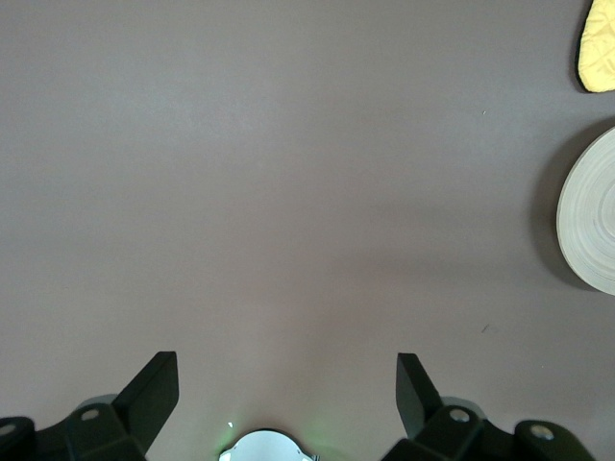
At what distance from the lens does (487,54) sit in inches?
22.59

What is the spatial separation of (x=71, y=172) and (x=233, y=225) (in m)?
0.284

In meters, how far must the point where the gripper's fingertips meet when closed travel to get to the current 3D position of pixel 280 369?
0.563

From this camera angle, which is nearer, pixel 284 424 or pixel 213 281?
pixel 213 281

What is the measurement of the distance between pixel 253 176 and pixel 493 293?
46.7cm

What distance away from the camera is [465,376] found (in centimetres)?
69.3

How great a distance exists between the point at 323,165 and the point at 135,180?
0.314 metres

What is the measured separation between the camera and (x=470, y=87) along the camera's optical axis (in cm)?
58.5

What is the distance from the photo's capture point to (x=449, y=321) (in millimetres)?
669

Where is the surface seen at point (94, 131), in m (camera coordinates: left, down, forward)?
(0.353, -0.169, 0.604)

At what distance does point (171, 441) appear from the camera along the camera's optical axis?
28.70 inches

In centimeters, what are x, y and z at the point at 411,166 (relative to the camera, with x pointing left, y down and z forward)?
(-16.6, -11.2, 61.1)

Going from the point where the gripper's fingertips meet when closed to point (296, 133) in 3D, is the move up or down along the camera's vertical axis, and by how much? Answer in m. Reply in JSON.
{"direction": "up", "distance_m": 0.226}

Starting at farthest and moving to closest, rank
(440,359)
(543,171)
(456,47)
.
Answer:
1. (440,359)
2. (543,171)
3. (456,47)

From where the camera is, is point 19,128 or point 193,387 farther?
point 193,387

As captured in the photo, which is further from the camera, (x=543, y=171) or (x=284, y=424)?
(x=284, y=424)

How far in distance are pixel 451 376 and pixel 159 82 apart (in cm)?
72.4

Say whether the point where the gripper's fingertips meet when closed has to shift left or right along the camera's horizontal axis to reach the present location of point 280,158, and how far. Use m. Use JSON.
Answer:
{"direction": "left", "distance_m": 0.039}

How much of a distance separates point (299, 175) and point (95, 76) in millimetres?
359

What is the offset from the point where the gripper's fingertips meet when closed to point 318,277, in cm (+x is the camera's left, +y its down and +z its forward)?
(-2.4, 1.2, 48.8)

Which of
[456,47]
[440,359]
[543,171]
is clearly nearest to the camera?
[456,47]

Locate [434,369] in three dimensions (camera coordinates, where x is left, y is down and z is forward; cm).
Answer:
(-23.1, 25.1, 69.0)

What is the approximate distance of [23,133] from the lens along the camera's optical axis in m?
0.606

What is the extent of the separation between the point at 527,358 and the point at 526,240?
8.94 inches

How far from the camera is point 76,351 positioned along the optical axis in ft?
2.261

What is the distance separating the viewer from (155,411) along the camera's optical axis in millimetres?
129

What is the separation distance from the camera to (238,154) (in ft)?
1.997
